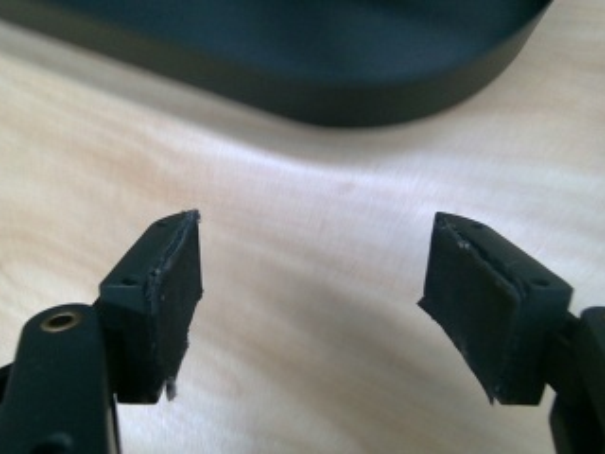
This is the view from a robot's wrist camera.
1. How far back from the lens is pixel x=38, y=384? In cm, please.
About 5.2 centimetres.
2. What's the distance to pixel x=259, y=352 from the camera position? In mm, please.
Maybe 134 millimetres.
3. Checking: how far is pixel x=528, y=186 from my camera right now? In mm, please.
145 millimetres.
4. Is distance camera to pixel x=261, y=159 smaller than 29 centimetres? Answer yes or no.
Yes
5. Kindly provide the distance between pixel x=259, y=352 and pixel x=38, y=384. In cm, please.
Straight line: 8.7 centimetres.
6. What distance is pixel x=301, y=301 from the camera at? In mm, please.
It's roughly 138 millimetres from the lens.
